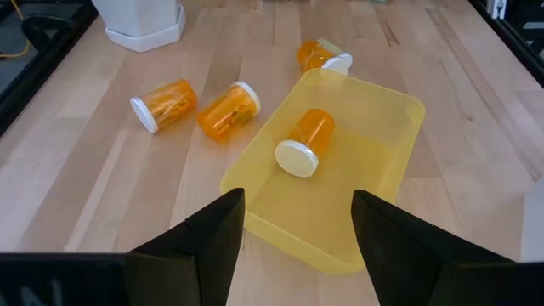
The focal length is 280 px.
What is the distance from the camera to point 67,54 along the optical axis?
44.6cm

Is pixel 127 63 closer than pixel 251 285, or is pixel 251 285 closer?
pixel 251 285

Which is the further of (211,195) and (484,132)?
(484,132)

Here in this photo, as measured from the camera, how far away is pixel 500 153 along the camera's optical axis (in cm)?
31.4

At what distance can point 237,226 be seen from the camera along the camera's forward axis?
3.67 inches

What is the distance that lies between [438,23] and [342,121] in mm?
325

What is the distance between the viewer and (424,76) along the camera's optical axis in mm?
398

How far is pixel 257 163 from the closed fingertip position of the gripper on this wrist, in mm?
164

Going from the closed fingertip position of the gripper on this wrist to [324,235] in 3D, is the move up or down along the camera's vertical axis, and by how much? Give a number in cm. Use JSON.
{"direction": "down", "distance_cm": 5.6}

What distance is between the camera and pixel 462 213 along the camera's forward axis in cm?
27.2

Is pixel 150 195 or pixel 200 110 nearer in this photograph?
pixel 150 195

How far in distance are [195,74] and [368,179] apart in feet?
0.948

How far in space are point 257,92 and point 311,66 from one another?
84 mm

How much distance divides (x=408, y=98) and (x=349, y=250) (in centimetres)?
15.9

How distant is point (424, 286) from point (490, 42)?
54.8 centimetres

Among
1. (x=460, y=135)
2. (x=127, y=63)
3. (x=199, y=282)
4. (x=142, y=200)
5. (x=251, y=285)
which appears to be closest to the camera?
(x=199, y=282)

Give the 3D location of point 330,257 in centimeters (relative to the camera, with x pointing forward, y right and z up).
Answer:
(18.9, 3.8, -6.9)

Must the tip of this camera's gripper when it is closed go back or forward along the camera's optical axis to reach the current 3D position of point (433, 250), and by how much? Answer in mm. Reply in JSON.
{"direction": "back", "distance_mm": 50}

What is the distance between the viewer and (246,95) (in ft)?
1.053

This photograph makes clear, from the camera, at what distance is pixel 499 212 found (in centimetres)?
27.1

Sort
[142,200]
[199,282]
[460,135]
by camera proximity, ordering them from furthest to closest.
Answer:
[460,135] > [142,200] > [199,282]

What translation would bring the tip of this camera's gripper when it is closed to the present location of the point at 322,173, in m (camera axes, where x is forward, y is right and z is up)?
(0.192, 0.042, 0.000)

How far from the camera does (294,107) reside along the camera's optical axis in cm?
30.0

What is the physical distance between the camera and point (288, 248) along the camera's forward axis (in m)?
0.233

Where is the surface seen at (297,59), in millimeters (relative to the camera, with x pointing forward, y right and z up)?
(429, 35, 152)

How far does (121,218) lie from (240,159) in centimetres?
14.2

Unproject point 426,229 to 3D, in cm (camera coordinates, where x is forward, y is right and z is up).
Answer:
(7.0, 3.9, -1.9)
